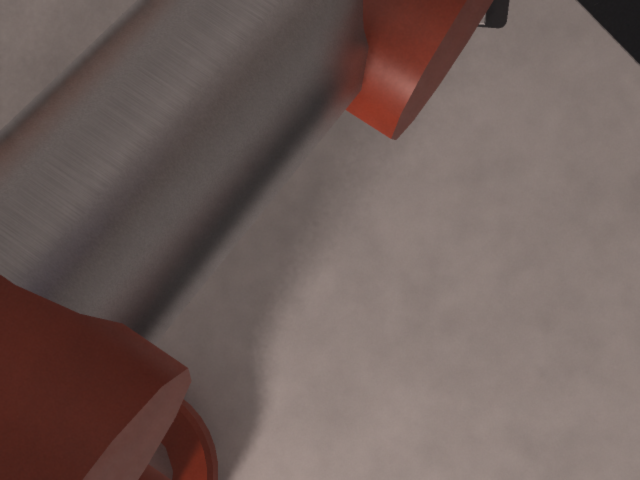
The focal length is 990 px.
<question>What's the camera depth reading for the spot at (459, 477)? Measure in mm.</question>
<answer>754</answer>
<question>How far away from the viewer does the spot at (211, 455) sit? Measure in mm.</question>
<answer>734</answer>
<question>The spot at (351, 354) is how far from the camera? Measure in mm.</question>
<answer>768</answer>
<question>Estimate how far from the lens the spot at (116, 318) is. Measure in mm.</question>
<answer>286</answer>
